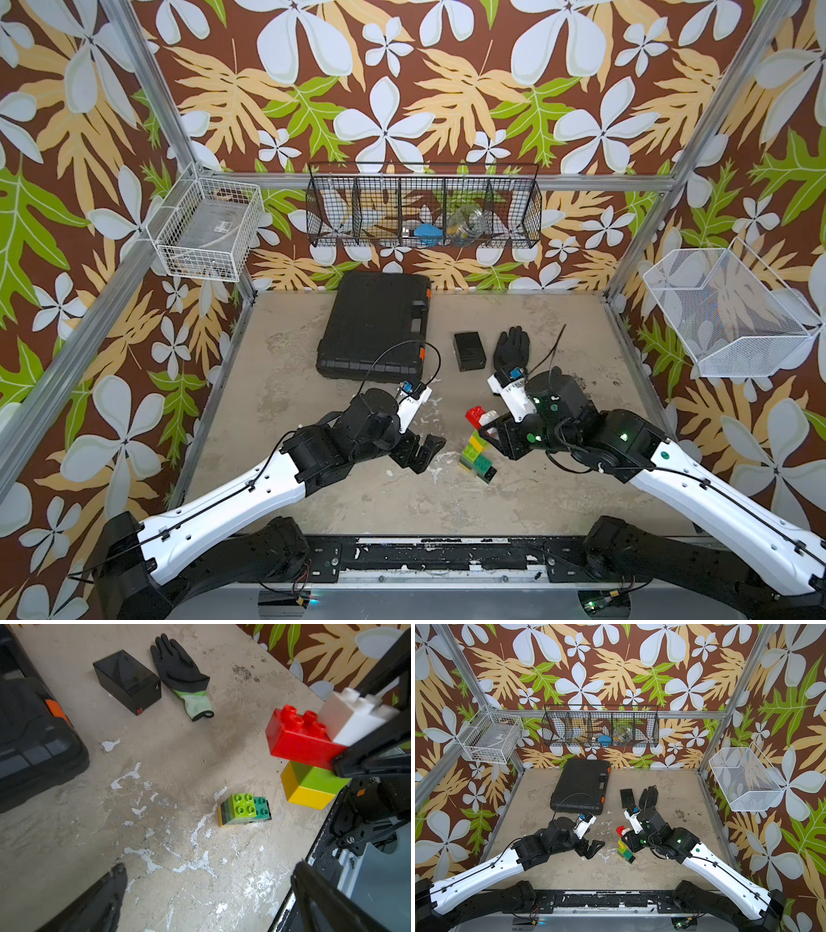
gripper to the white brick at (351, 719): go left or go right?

Right.

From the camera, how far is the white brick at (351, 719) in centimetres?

Around 10 cm.

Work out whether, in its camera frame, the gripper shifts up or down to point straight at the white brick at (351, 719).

Up.

